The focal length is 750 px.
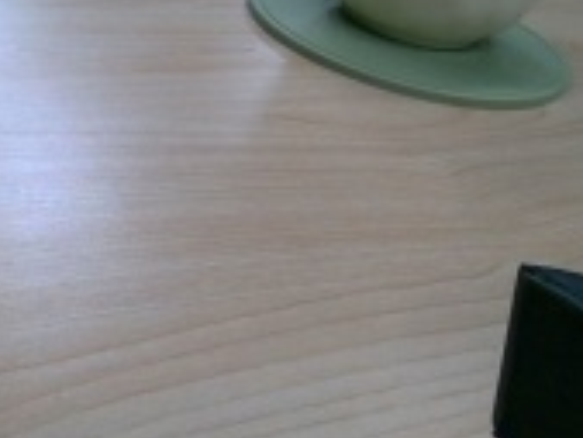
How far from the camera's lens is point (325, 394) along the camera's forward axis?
185 millimetres

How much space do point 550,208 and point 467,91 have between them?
8.2 cm

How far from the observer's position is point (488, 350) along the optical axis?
21.6 centimetres

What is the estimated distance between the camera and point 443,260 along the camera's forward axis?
0.809 feet

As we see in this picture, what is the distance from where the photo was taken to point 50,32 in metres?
0.31

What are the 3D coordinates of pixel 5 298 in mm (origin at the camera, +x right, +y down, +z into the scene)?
(-72, 20, 178)

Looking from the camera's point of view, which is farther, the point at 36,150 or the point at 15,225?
the point at 36,150

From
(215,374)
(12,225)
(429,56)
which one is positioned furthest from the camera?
(429,56)

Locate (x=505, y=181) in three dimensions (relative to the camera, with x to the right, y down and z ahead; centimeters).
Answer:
(7.5, -1.3, 30.0)

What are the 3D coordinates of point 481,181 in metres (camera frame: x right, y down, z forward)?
(0.066, -0.013, 0.295)

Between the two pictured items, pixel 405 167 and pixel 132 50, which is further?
pixel 132 50

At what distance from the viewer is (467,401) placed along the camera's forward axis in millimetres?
197

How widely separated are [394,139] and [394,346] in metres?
0.12

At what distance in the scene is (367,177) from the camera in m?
0.28

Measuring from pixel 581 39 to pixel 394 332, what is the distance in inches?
12.38

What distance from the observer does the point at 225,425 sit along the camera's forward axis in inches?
6.60

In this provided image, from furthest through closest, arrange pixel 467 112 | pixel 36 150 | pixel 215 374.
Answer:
pixel 467 112
pixel 36 150
pixel 215 374

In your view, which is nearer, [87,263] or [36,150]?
[87,263]

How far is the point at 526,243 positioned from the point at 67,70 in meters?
0.17

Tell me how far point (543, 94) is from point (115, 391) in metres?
0.27

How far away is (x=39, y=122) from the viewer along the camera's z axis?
0.25m

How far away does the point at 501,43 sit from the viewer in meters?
0.42

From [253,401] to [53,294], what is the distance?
57mm
